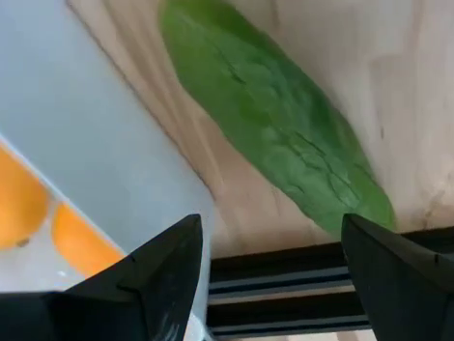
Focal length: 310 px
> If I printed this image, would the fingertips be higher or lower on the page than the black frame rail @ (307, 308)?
Higher.
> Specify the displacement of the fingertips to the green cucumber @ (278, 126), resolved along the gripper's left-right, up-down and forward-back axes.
Right 0.3 centimeters, up 3.0 centimeters, forward 3.4 centimeters.
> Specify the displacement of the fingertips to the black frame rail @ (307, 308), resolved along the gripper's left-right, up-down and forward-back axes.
Right 3.7 centimeters, down 12.2 centimeters, forward 9.3 centimeters.
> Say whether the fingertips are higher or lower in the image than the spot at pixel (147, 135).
Lower.
